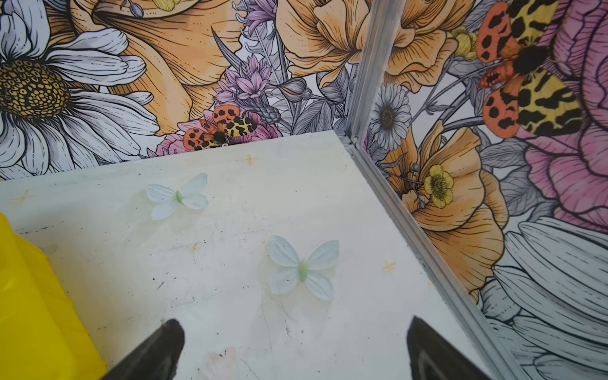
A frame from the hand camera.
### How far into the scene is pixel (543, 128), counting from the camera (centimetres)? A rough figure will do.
Along the camera's viewing axis, pixel (543, 128) is 25 cm out.

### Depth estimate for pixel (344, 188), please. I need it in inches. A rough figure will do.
The z-distance from the camera to pixel (344, 188) is 17 in.

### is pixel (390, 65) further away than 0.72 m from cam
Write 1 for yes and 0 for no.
0

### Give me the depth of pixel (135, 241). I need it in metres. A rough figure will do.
Seen from the camera, pixel (135, 241) lies at a depth of 0.32 m.

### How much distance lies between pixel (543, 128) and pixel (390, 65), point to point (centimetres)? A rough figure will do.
The estimated distance from pixel (390, 65) to pixel (543, 128) is 26 cm.

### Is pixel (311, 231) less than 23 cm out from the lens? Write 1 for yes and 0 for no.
0

